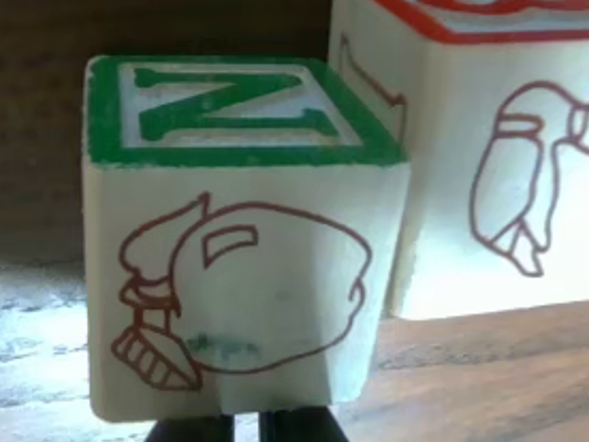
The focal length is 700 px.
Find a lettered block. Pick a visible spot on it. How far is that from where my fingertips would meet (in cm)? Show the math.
Where the fingertips would meet: at (239, 394), depth ~ 9.5 cm
Lettered block: at (244, 161), depth ~ 6.0 cm
Ahead = object depth - fingertip depth = 6.0 - 9.5 = -3.5 cm
Right of the fingertips ~ 0.1 cm
Down from the fingertips ~ -3.3 cm
Distance = sqrt(ahead**2 + right**2 + down**2) = sqrt((-3.5)**2 + 0.1**2 + (-3.3)**2) = 4.8 cm
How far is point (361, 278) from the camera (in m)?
0.066
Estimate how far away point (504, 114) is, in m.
0.063
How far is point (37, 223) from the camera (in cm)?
9.3
